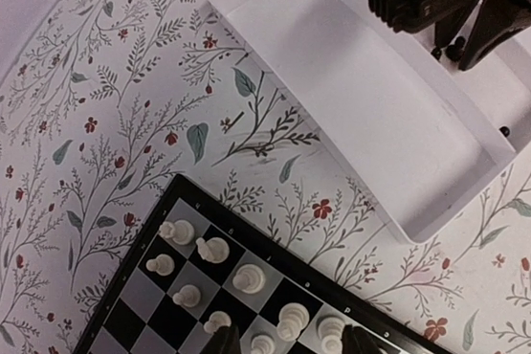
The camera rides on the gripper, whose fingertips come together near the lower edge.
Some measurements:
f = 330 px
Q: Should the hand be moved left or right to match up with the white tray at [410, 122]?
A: Right
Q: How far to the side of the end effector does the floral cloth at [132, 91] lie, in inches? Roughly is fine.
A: Left by 6 inches
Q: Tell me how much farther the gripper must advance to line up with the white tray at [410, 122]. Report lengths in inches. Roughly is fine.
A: 7 inches
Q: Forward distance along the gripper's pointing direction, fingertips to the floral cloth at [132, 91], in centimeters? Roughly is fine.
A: 22 centimeters
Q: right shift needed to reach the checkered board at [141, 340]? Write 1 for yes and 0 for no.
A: 0
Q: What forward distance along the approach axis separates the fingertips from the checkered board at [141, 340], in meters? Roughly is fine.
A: 0.07 meters
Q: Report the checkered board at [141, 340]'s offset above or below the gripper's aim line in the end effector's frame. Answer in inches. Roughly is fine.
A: Down by 5 inches
